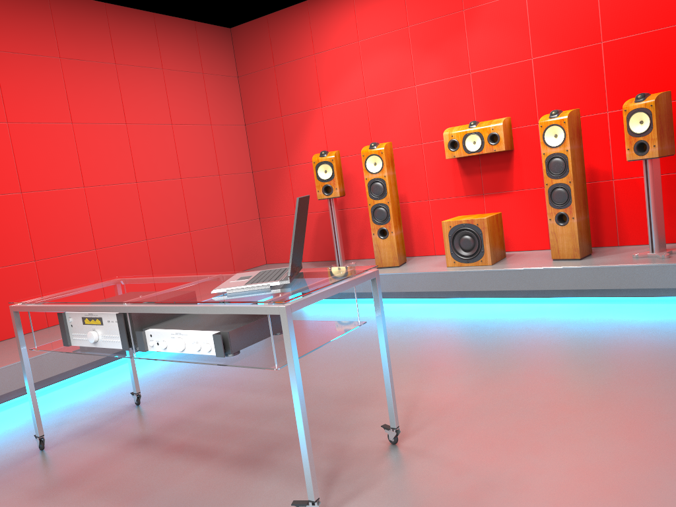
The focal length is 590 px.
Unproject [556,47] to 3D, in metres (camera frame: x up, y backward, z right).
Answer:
(1.56, -4.41, 1.65)

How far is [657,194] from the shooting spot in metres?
3.80

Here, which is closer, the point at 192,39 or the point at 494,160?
the point at 494,160

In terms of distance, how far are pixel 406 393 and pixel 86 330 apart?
4.67 feet

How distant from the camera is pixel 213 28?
5.88m

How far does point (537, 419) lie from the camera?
2.26 meters

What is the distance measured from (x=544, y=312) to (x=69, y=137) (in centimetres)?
373

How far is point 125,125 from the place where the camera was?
16.3 feet

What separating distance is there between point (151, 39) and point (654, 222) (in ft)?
14.2

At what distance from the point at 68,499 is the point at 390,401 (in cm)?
123

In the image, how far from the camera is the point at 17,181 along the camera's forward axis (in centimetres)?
419

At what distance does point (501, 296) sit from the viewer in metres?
4.37

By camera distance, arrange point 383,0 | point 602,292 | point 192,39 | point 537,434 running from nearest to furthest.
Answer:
point 537,434
point 602,292
point 383,0
point 192,39

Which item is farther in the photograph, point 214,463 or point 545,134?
point 545,134

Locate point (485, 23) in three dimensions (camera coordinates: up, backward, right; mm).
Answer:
(1833, -4665, 1176)

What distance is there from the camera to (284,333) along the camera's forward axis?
5.58 feet

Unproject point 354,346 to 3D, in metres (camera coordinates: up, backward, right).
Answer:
(-0.58, -3.61, 0.10)

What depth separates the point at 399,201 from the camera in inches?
197

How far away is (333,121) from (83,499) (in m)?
4.18

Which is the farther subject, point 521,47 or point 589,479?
point 521,47

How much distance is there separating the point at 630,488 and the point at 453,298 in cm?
286

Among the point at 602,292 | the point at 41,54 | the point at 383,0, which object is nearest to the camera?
the point at 602,292

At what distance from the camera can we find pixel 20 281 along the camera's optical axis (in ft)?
13.7
